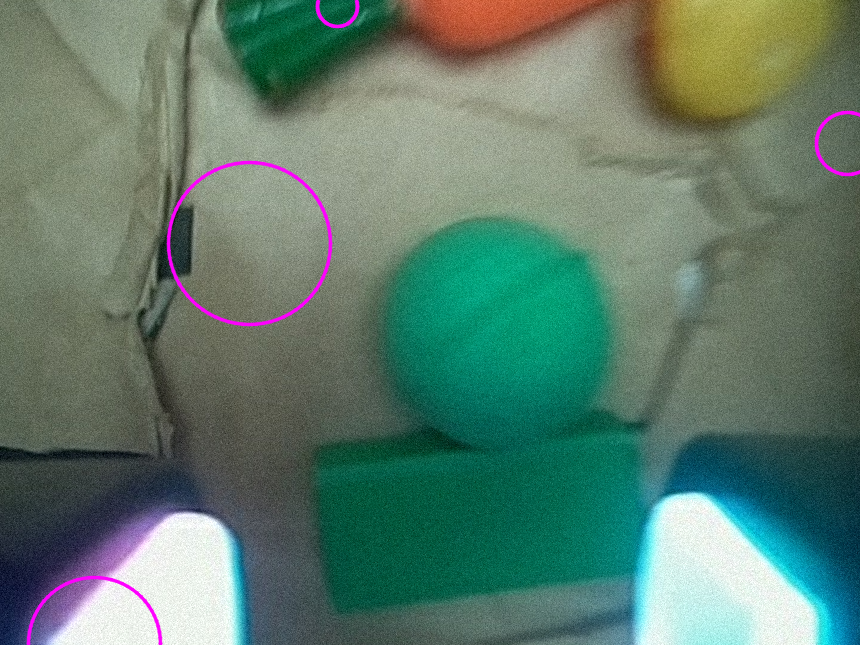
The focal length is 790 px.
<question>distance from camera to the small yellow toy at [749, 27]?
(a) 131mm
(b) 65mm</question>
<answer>(a) 131mm</answer>
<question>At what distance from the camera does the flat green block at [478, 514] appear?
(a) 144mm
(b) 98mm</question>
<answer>(a) 144mm</answer>
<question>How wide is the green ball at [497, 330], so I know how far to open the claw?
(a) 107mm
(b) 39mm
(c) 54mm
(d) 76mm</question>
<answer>(b) 39mm</answer>
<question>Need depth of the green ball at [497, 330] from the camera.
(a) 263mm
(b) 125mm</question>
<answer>(b) 125mm</answer>
